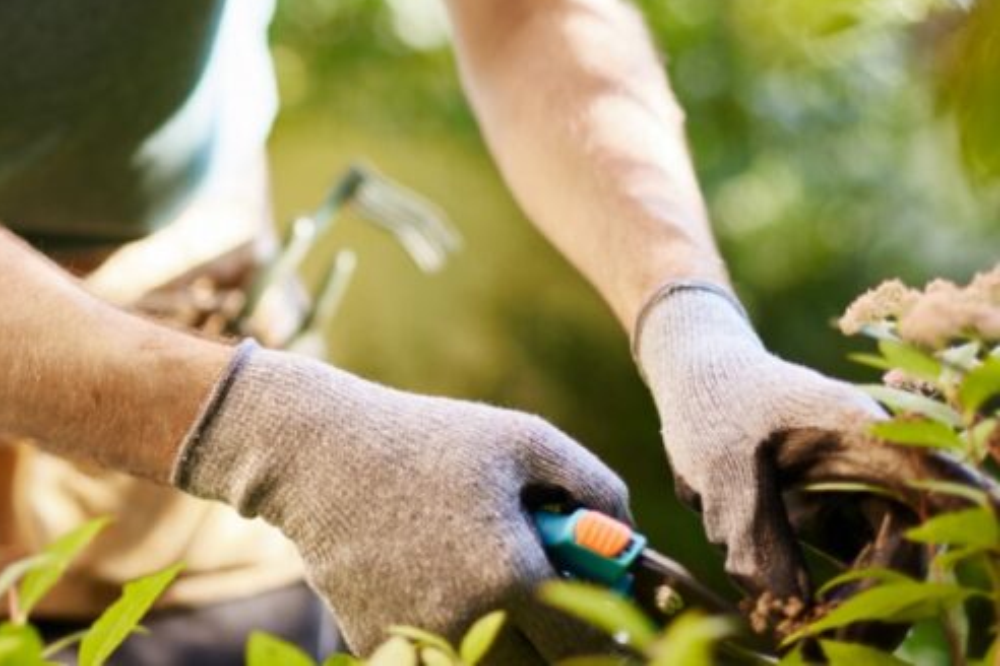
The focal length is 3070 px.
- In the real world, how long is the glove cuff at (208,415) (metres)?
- 0.08 m.
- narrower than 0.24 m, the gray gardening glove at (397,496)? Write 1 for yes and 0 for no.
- 1
